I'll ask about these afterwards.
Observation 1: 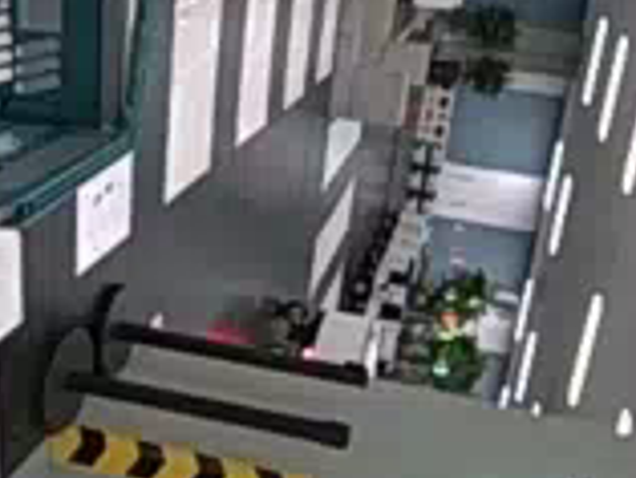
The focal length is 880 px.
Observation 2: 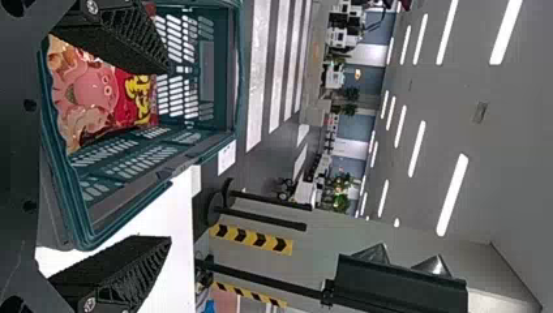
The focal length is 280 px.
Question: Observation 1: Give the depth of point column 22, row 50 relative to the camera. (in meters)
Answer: About 0.44 meters

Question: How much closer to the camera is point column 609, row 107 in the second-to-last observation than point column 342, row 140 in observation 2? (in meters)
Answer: 4.30 meters

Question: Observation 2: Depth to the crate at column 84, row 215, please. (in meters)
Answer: About 0.20 meters

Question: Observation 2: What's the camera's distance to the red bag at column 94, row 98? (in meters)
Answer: About 0.29 meters

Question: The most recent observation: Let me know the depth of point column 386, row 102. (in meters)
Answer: About 11.38 meters

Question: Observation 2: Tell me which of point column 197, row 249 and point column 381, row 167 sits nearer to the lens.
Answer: Point column 197, row 249

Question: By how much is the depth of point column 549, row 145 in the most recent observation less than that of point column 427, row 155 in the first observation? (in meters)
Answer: 12.13 meters

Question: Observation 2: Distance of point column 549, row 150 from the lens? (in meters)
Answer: About 2.27 meters

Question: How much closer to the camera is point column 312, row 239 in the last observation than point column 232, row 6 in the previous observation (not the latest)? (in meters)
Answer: 1.09 meters

